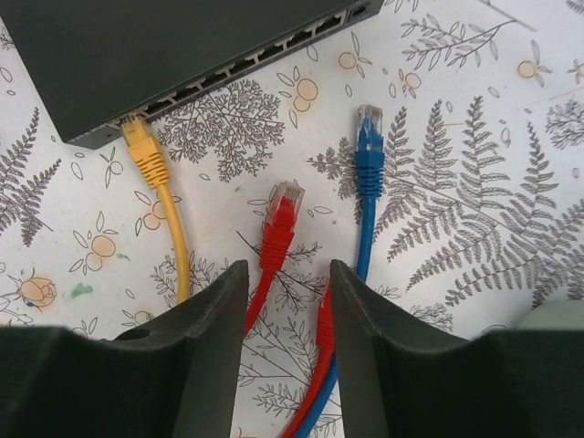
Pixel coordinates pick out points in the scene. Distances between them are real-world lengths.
Prompt: What is the Euclidean distance between pixel [318, 124] and pixel [430, 76]? A rough figure will do.
Response: 60 mm

Prompt: In this picture, how far from the camera is pixel [404, 114]? A rough figure will do.
Response: 177 mm

Prompt: Does pixel [529, 155] fall at a range of less than 300 mm from the camera? (Y/N)
Response: Y

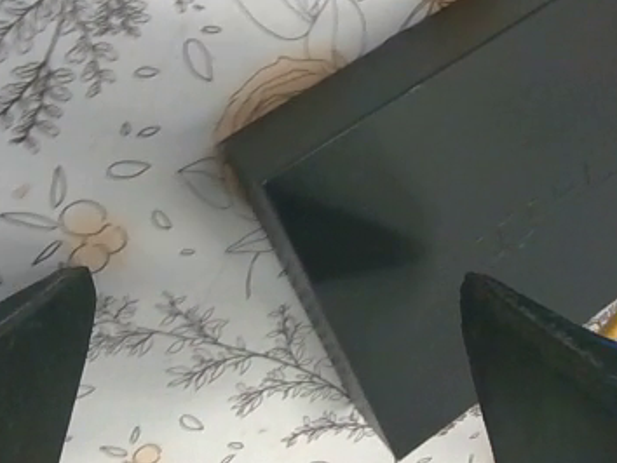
Prompt: What is the Euclidean distance between pixel [445, 73] and pixel [183, 328]? A rough figure will do.
Response: 86 mm

Prompt: In this picture, how far from the camera is pixel [241, 91]? A rough figure will do.
Response: 149 mm

Prompt: Does pixel [53, 415] fall at a range of less than 200 mm from the camera? (Y/N)
Response: Y

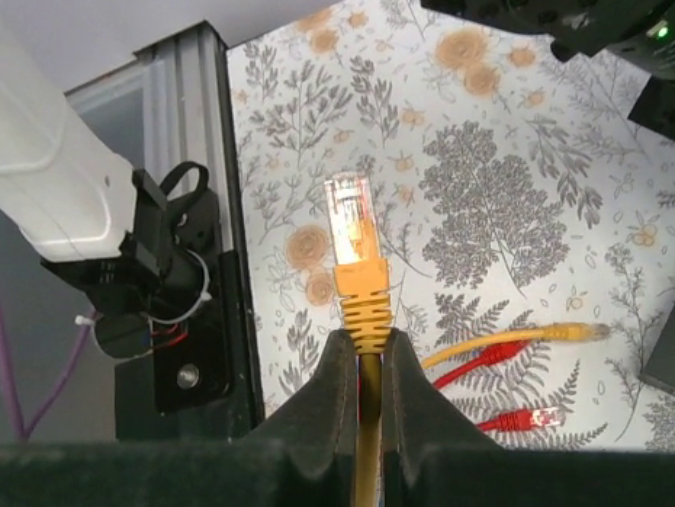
Prompt: What is the Euclidean distance between pixel [122, 166] and pixel [219, 157]? A rough figure will do.
Response: 192 mm

Prompt: In this picture, how far from the camera is pixel [219, 157]? A rough figure will do.
Response: 559 mm

Prompt: Does pixel [672, 503] fall at a range of less than 72 mm from the camera? (Y/N)
Response: Y

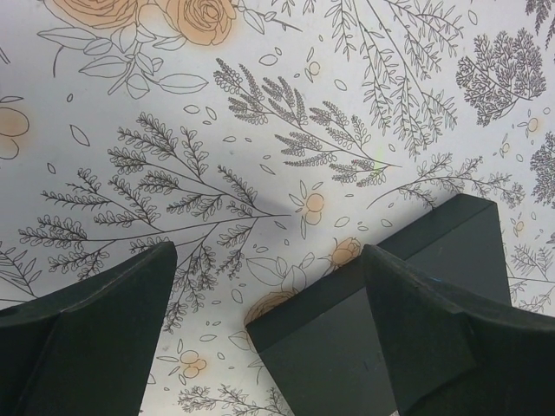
Prompt: What is the Euclidean distance between pixel [145, 165] and pixel [107, 145]? A rough figure will do.
Response: 17 mm

Prompt: In this picture, how far from the camera is pixel [183, 256]? A rough figure will do.
Response: 166 mm

Prompt: Does pixel [213, 202] fall at a range of less than 89 mm from the camera? (Y/N)
Response: N

